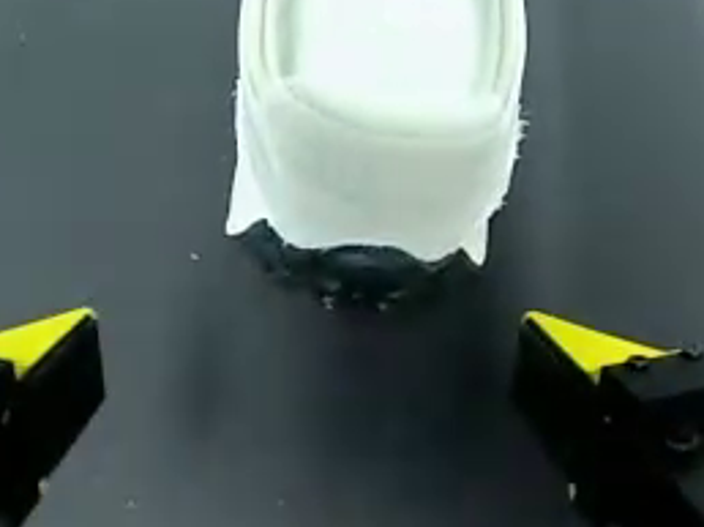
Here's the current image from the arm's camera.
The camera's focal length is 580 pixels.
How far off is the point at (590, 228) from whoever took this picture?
21.4 cm
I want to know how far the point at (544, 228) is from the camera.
21.3 cm
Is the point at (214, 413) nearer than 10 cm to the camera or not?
no
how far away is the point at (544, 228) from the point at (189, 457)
15.5 cm
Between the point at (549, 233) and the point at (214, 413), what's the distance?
14.0 cm
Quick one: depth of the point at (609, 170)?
21.9 cm
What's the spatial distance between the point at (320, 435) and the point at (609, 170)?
15.2 cm
